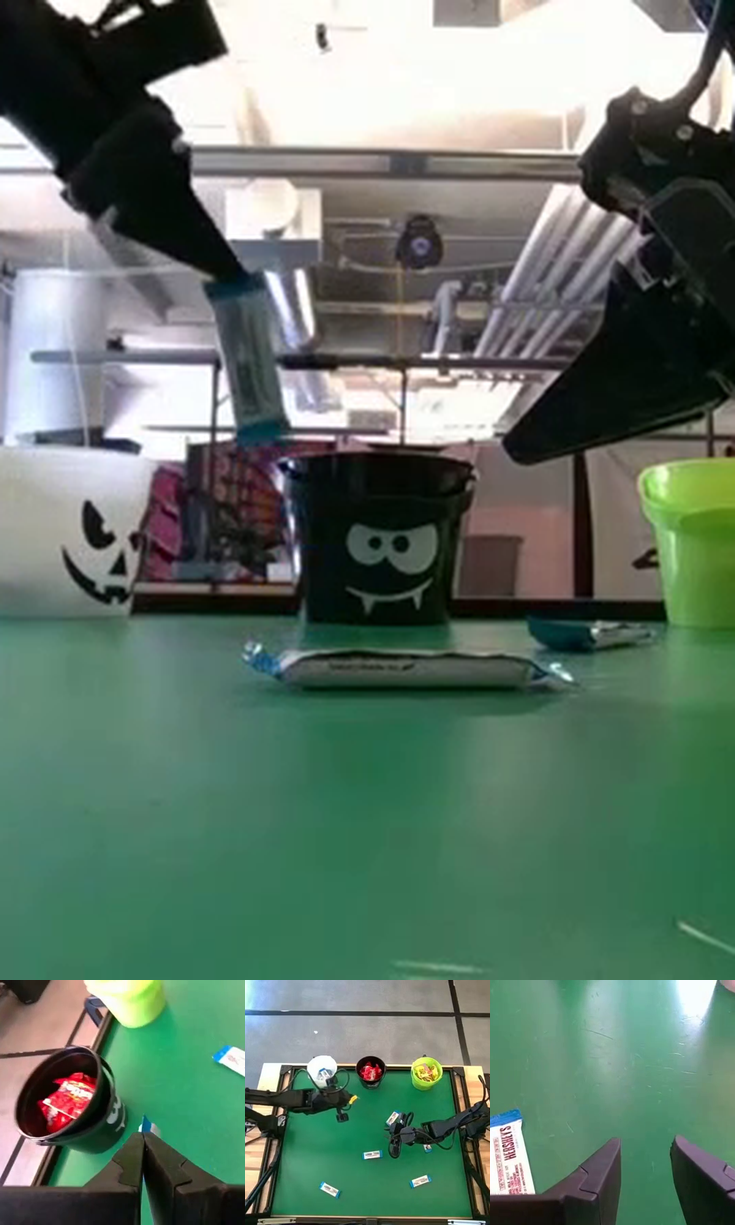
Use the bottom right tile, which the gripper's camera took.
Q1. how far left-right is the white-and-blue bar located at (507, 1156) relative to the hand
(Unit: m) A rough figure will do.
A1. I'd say 0.10 meters left.

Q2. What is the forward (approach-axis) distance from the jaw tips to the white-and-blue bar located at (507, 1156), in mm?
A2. That'd be 56 millimeters.

